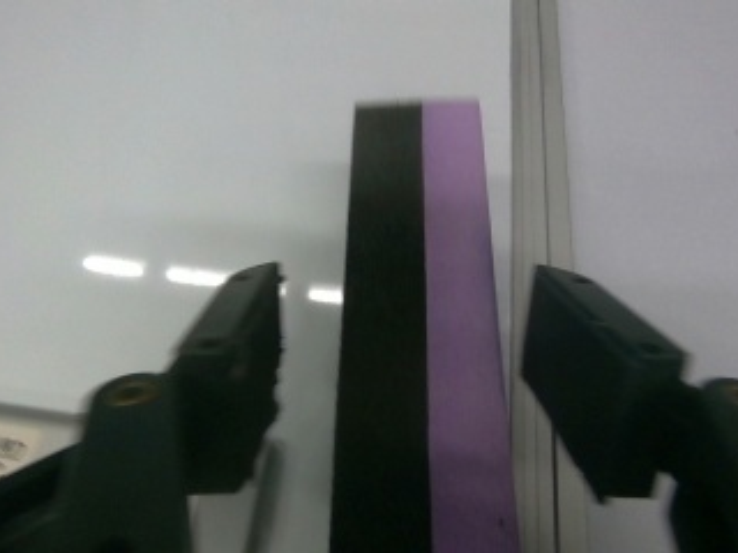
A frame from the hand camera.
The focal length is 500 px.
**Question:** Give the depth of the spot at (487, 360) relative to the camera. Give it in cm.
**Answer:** Roughly 8.8 cm.

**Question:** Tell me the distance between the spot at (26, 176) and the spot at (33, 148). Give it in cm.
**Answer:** 1.2 cm

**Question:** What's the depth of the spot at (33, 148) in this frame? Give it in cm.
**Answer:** Close to 17.6 cm.

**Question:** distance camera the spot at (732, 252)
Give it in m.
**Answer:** Maybe 0.159 m.

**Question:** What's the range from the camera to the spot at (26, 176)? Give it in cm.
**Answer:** The depth is 17.0 cm.

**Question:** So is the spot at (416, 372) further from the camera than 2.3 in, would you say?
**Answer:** yes

